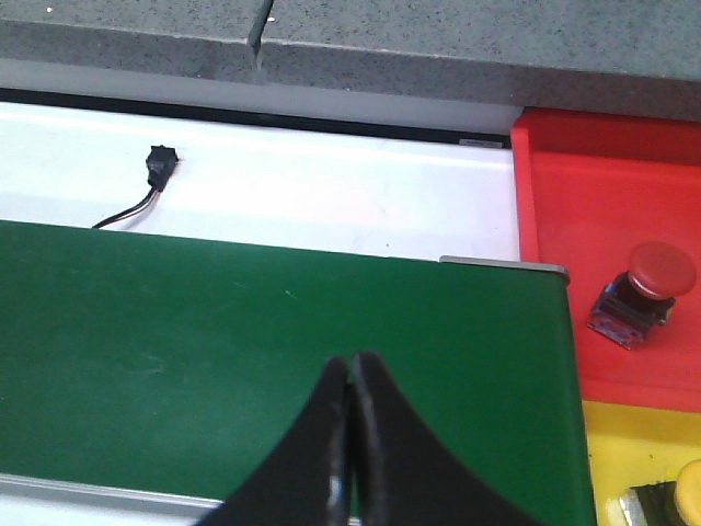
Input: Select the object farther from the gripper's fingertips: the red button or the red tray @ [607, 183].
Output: red tray
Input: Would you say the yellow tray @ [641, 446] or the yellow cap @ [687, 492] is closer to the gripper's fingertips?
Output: yellow cap
